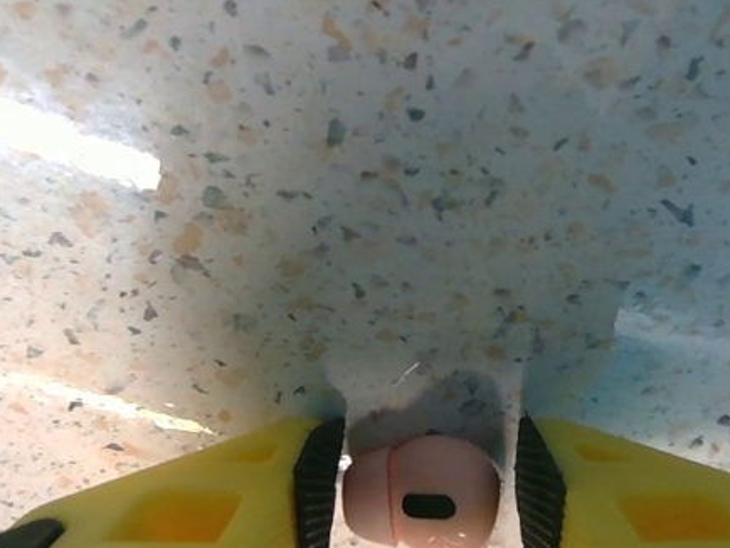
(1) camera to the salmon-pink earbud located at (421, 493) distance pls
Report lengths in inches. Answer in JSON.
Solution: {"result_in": 3.3}
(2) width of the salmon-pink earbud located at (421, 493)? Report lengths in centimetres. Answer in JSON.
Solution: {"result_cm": 1.9}
